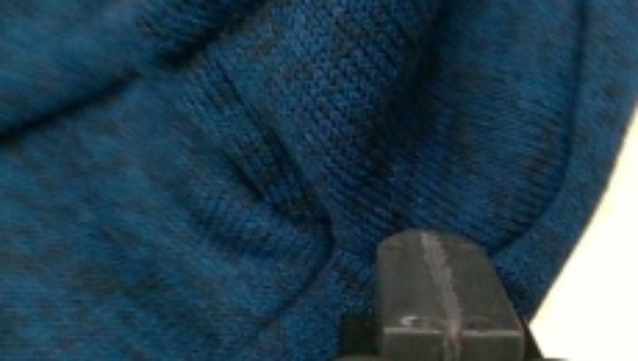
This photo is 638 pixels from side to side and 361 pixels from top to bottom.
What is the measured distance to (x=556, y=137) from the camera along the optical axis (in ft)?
0.483

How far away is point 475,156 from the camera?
0.146 m

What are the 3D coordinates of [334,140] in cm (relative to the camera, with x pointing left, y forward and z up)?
(-0.4, 13.3, 0.8)

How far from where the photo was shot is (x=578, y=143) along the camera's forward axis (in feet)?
0.472

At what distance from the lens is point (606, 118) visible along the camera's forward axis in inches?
5.76

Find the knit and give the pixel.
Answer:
(56, 206)

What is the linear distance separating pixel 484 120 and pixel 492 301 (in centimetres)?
8.1

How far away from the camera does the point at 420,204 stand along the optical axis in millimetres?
143

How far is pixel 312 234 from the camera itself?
0.151m

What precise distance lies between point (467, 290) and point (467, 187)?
61 millimetres

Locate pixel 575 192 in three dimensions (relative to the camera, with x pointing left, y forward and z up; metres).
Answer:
(-0.060, 0.138, -0.003)

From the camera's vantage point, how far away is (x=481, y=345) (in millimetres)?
74

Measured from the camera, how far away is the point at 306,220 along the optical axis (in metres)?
0.154
